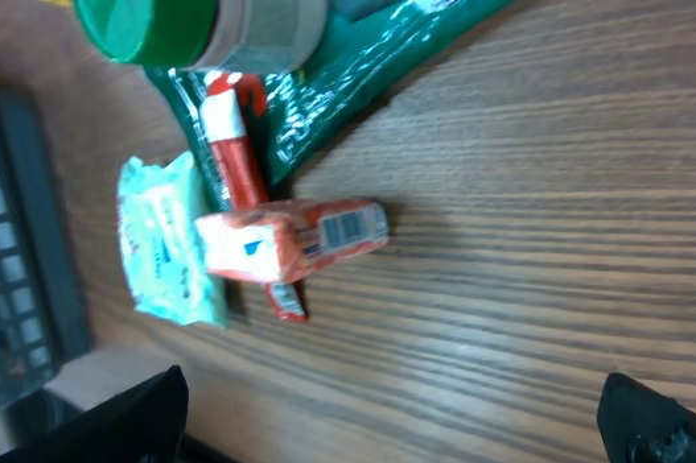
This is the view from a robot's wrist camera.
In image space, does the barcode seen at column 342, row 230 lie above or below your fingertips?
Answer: Above
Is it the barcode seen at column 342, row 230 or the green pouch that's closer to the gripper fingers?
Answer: The barcode
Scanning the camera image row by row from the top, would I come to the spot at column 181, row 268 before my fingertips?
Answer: Yes
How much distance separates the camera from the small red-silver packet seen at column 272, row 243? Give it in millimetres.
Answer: About 167 mm
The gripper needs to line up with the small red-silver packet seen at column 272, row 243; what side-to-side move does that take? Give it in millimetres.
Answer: 48 mm to the left
